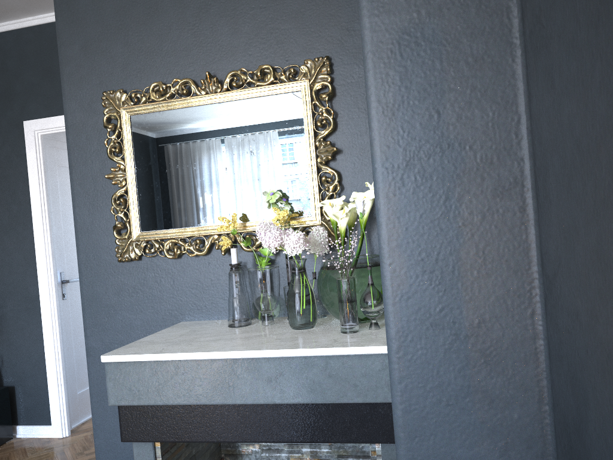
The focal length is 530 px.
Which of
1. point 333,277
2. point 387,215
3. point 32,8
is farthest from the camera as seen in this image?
point 32,8

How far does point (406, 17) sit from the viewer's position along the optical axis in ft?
3.41

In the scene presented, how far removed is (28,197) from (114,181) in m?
1.88

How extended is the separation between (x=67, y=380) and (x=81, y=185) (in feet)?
6.94

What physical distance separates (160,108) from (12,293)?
239 centimetres

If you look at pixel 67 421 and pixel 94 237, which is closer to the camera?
pixel 94 237

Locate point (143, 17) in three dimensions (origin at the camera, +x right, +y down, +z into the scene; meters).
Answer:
(-0.72, -0.98, 2.36)

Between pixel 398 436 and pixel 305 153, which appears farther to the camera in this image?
pixel 305 153

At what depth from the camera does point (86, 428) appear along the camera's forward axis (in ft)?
13.0

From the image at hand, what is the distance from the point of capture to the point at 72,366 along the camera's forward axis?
4.04 m

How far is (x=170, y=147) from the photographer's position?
2.33 meters

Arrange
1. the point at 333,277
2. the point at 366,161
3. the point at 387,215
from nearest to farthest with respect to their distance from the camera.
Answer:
the point at 387,215, the point at 333,277, the point at 366,161

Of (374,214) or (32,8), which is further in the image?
(32,8)

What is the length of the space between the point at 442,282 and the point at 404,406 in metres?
0.26

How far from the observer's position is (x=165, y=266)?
93.4 inches

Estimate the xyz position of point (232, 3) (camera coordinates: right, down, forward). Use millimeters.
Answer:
(-315, -1003, 2264)

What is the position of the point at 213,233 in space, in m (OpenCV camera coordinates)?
(-0.40, -0.02, 2.28)

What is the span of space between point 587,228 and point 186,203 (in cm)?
186

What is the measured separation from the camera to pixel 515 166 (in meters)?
1.00

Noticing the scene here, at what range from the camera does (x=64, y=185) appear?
414cm

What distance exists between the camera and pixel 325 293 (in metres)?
1.93

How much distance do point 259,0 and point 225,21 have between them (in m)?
0.17

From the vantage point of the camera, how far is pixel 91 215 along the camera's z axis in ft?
8.03
